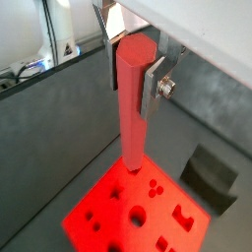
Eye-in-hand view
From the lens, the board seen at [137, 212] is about 0.36 m away.
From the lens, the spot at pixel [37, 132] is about 0.37 m away.
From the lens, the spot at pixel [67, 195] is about 0.40 m away.
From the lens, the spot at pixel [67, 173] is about 0.41 m away.
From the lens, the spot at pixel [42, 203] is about 0.37 m away.
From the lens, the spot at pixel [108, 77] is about 0.50 m away.
